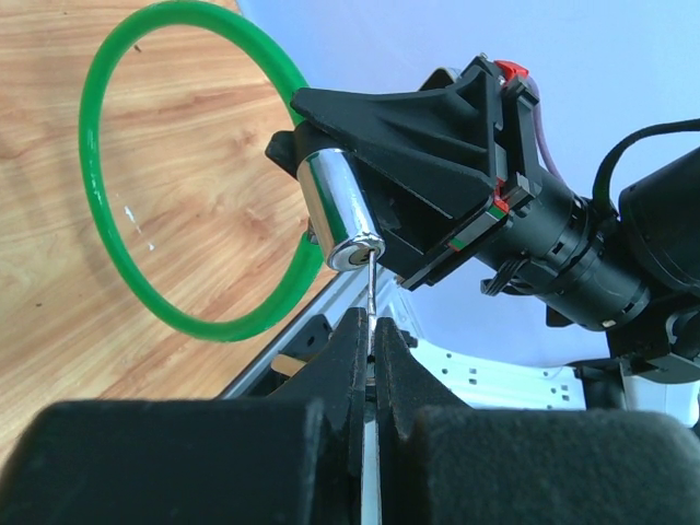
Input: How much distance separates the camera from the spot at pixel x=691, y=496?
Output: The z-distance from the camera to the spot at pixel x=691, y=496 is 1.2 inches.
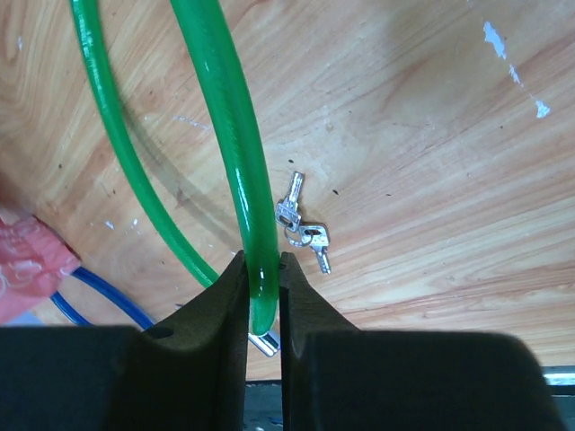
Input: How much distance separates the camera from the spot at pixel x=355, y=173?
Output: The z-distance from the camera to the spot at pixel x=355, y=173 is 7.9 inches.
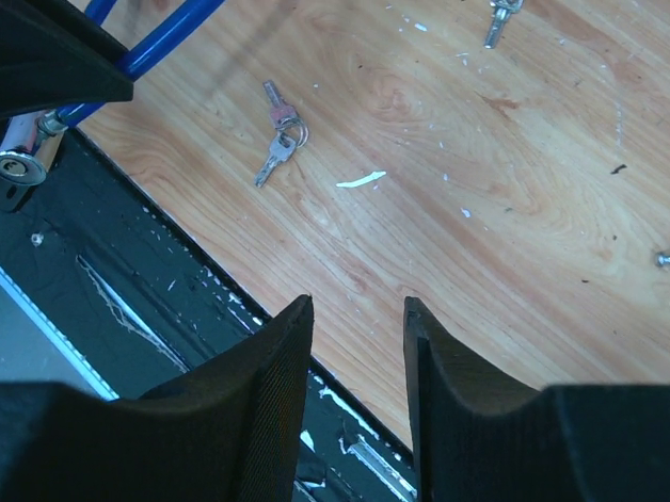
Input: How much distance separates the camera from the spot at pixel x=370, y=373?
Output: The z-distance from the camera to the spot at pixel x=370, y=373 is 11.7 inches.
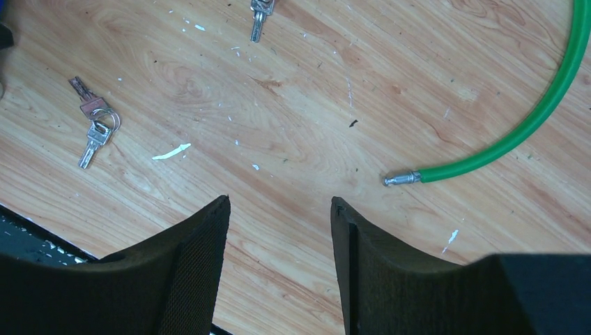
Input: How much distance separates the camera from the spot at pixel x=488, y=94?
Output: The z-distance from the camera to the spot at pixel x=488, y=94 is 10.7 inches.
